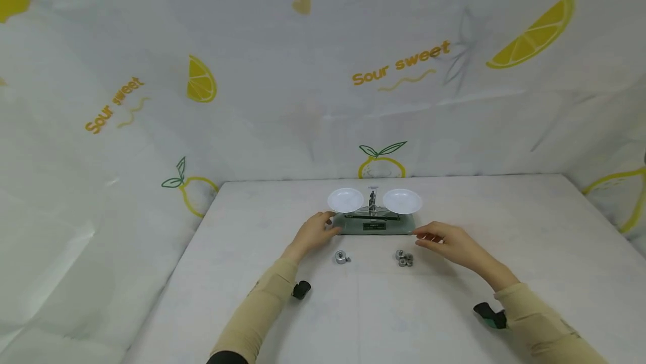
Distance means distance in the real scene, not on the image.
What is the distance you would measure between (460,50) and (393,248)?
1.456ft

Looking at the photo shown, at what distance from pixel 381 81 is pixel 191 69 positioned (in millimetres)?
369

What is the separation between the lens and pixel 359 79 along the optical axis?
1.482 feet

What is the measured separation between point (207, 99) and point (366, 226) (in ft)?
1.594

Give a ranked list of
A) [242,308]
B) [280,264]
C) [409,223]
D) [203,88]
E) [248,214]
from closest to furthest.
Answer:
1. [242,308]
2. [280,264]
3. [203,88]
4. [409,223]
5. [248,214]

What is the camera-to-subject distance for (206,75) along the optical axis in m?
0.467

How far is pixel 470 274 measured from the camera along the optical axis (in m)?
0.477

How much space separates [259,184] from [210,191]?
0.517ft

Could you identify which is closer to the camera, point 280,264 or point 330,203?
point 280,264

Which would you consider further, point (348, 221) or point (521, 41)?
point (348, 221)

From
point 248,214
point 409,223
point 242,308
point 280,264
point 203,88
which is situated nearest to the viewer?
point 242,308

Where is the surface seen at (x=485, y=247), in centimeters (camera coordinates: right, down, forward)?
(37.2, 15.8, 51.8)

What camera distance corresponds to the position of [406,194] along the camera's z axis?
532 millimetres

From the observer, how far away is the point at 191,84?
49.8 cm

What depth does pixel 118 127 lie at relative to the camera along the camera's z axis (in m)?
0.506

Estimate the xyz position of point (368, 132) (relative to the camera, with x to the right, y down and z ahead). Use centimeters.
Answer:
(12.5, -13.1, 56.2)

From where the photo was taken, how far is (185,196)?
661mm

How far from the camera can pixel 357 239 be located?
1.864 ft

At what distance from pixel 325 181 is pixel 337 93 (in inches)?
13.01

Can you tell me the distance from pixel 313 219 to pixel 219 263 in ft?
0.952

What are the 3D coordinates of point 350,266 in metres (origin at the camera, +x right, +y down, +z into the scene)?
(0.076, 0.208, 0.527)

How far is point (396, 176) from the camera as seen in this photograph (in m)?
0.689

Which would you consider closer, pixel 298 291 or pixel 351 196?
pixel 298 291
